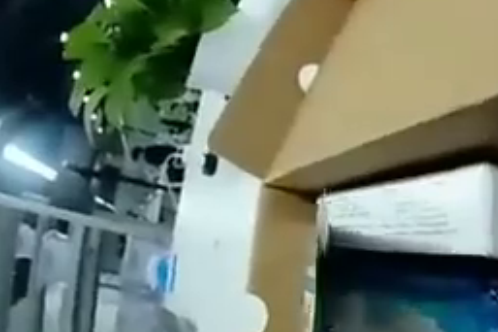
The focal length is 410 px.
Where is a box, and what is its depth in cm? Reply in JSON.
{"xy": [483, 210], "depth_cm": 10.9}
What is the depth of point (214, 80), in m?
0.608
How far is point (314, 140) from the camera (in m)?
0.183
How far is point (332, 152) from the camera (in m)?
0.153
